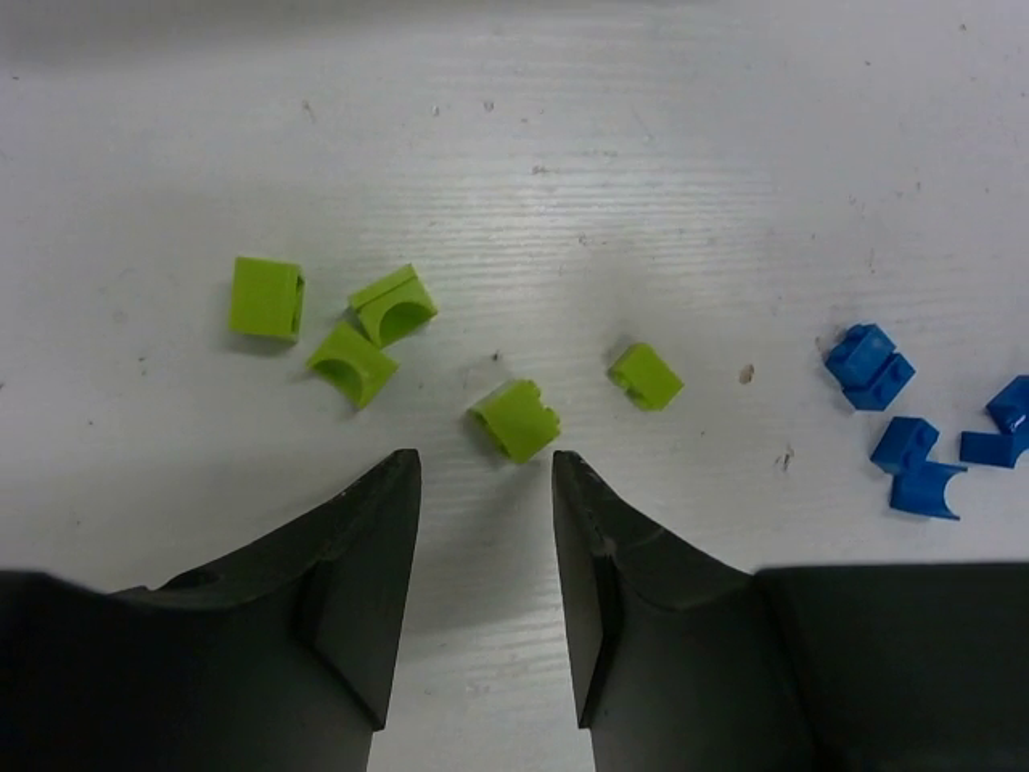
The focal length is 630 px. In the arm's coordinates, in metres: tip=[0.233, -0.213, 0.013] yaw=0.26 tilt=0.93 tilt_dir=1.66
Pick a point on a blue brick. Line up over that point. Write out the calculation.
Blue brick: pixel (902, 451)
Spot straight below the gripper: (487, 460)
Offset right in the image ≈ 0.117 m
Offset up in the image ≈ 0.000 m
Image right, in the arm's axes = (cos(yaw), sin(yaw)) = (cos(0.26), sin(0.26)) = (0.966, 0.257)
Image up, in the arm's axes = (-sin(yaw), cos(yaw)) = (-0.257, 0.966)
Move = offset right × image right + offset up × image up = 0.117 × (0.966, 0.257) + 0.000 × (-0.257, 0.966) = (0.113, 0.030) m
Target = tip + move = (0.233, -0.213) + (0.113, 0.030) = (0.346, -0.183) m
Distance to move = √(0.113² + 0.030²) = 0.117 m
Lined up already (within 0.02 m)? 0.117 ≥ 0.02, so no
